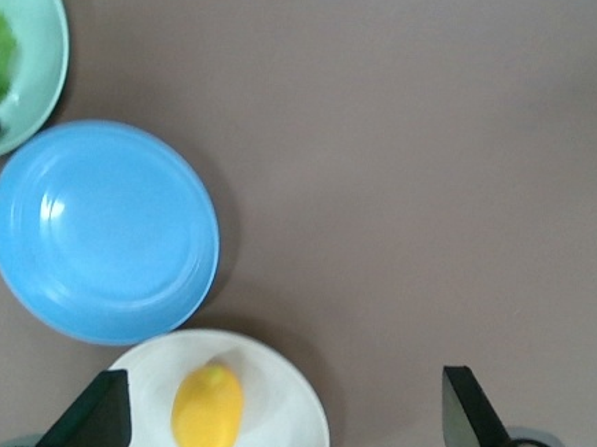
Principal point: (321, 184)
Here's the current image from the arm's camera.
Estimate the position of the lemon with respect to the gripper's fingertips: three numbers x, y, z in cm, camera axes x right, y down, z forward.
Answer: [-8.6, 12.8, 27.8]
